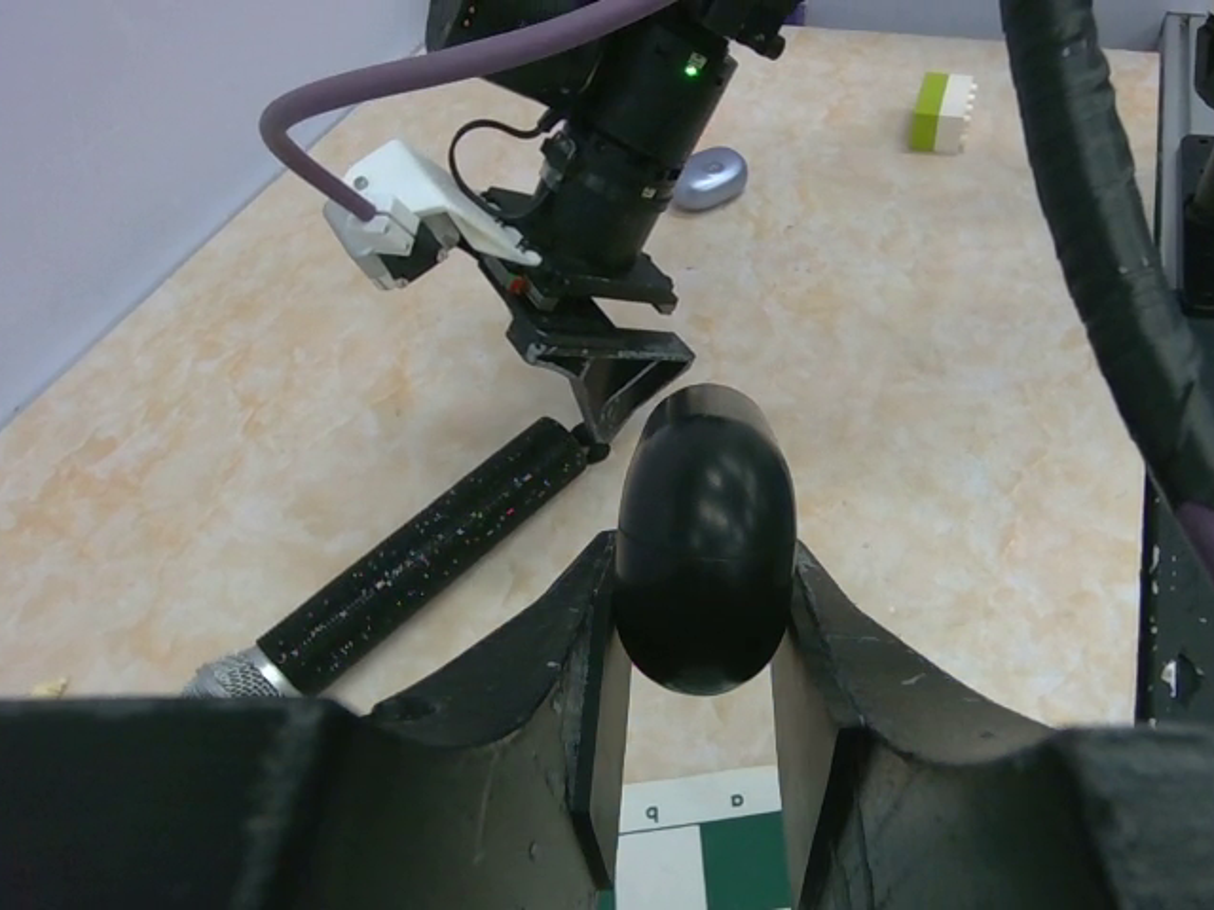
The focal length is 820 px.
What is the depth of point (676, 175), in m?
0.37
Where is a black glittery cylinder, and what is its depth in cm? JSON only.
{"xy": [340, 624], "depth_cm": 38.9}
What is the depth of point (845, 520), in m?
0.44
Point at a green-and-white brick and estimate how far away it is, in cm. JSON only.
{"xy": [943, 103], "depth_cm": 63.4}
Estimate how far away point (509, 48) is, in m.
0.28
